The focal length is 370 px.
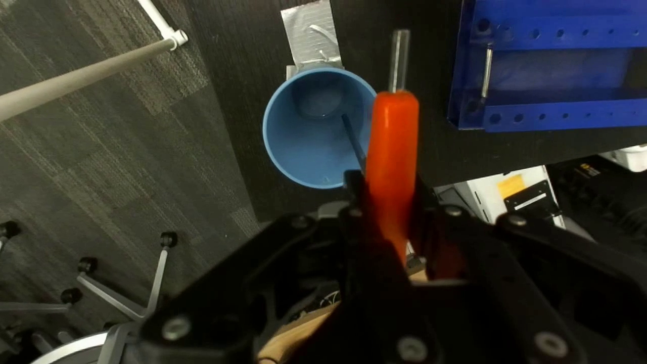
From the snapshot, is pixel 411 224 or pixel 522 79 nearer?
pixel 411 224

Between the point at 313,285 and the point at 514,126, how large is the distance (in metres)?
0.314

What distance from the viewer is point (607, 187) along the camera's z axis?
3.792 ft

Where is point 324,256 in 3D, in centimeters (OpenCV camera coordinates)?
(0.0, 2.4, 12.0)

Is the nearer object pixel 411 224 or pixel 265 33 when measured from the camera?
pixel 411 224

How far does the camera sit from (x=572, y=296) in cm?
10.3

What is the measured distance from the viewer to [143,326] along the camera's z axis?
7.7 cm

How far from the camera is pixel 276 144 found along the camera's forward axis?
28.4 centimetres

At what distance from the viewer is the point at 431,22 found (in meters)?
0.359

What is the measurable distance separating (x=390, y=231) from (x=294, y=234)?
1.92 inches

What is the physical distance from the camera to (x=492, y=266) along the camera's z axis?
92 millimetres

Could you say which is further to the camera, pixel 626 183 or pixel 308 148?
pixel 626 183

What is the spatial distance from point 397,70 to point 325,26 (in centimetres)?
23.3

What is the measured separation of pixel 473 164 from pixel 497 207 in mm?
780

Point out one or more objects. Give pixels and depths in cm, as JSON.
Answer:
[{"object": "orange grip", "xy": [392, 146], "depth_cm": 14.1}, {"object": "cup", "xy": [308, 151], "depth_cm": 32.5}]

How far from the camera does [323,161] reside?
0.316 metres

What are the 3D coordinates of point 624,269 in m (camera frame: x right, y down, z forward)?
(0.079, 0.023, 0.097)

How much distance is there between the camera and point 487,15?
322mm
